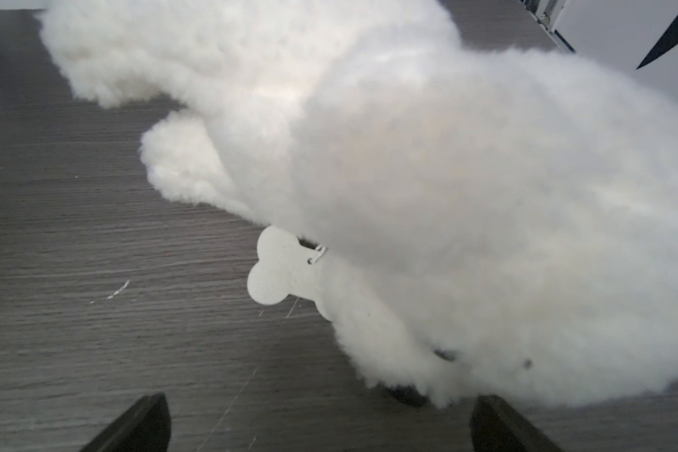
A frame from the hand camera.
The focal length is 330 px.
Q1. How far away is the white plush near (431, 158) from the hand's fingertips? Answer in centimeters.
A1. 7.3

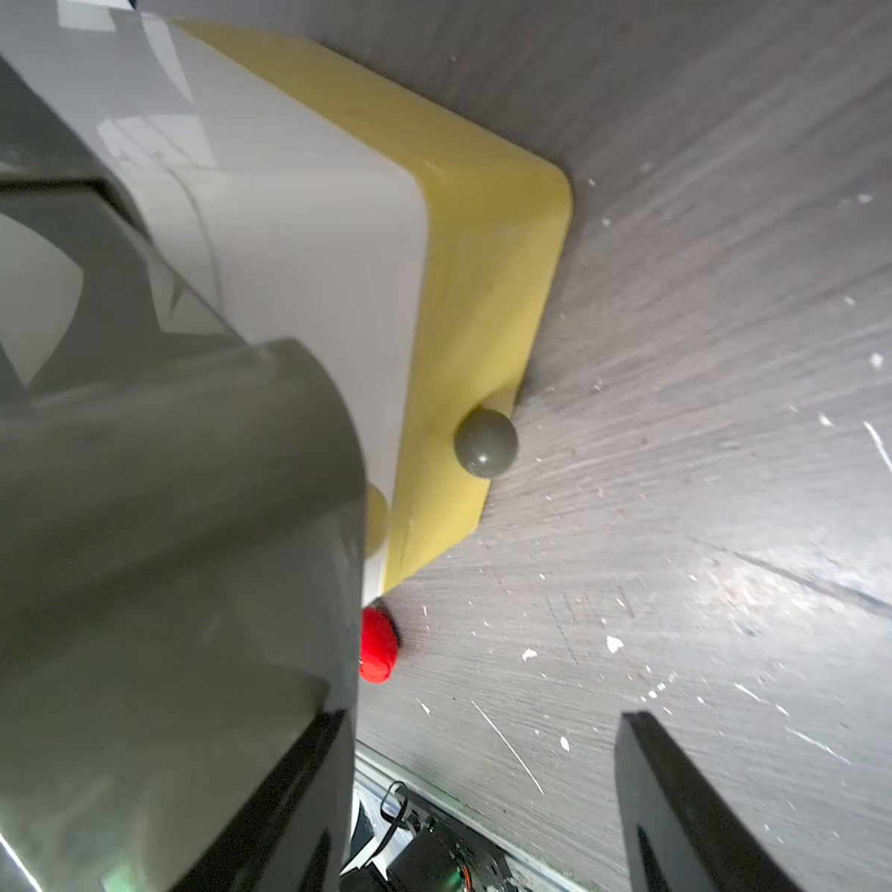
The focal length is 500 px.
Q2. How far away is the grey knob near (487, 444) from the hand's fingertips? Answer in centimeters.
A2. 12.9

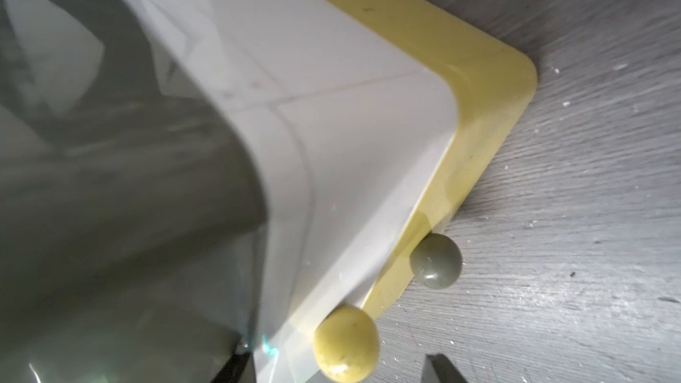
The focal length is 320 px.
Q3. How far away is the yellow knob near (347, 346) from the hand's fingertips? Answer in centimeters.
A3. 4.0

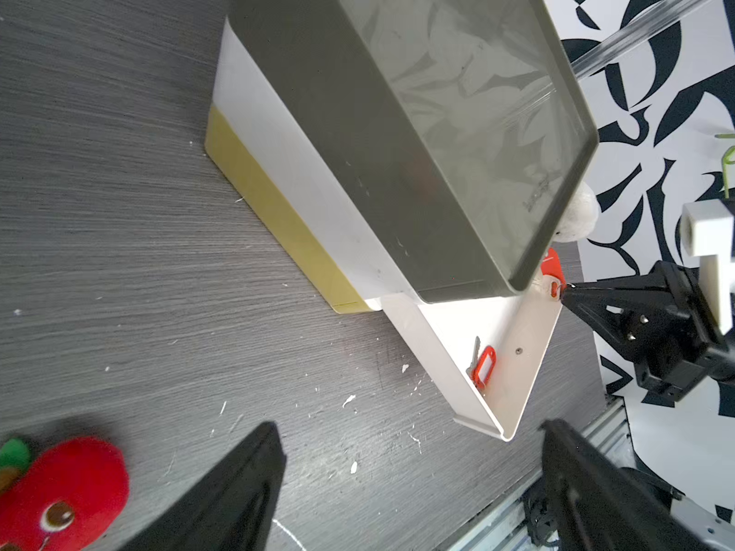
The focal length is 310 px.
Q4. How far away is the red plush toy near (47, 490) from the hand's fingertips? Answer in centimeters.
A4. 22.1

